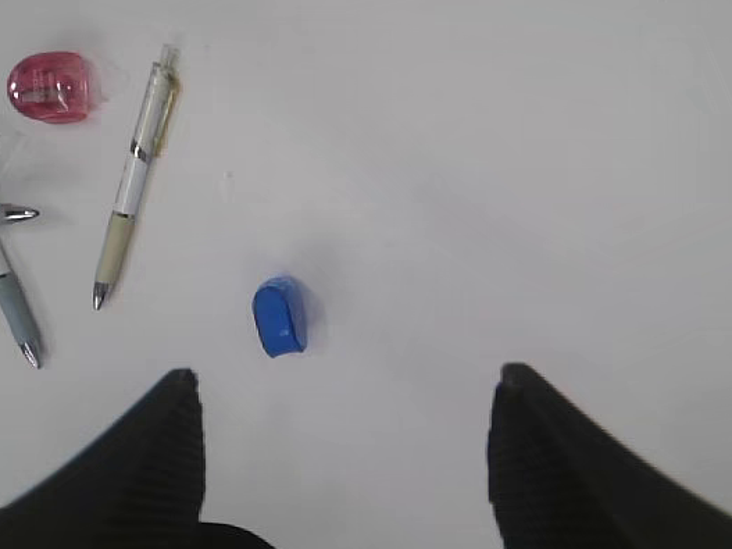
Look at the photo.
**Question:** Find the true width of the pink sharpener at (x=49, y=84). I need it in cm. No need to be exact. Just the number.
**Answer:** 4

